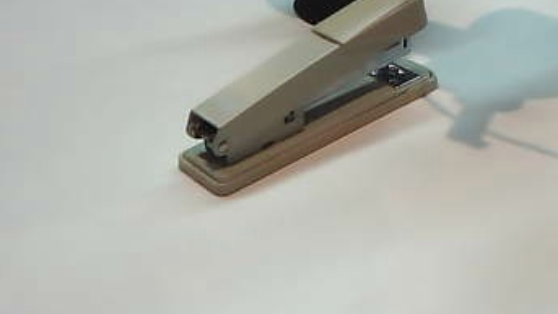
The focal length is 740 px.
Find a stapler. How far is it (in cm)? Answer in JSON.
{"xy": [342, 75], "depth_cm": 37.5}
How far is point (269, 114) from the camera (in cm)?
35.7
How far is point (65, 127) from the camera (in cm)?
39.3
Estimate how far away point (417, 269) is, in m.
0.311
